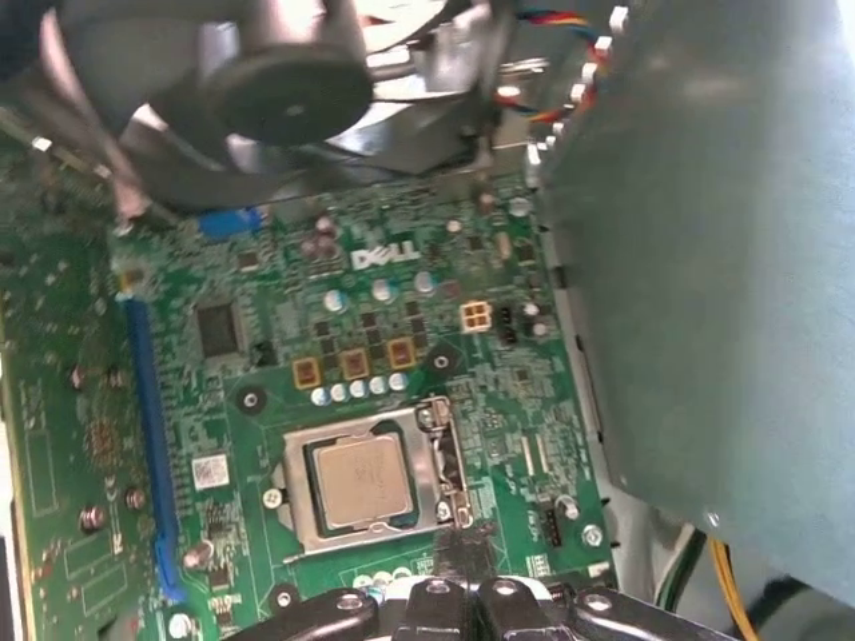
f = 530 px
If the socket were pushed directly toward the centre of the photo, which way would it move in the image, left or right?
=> right
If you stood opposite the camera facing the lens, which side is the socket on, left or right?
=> right
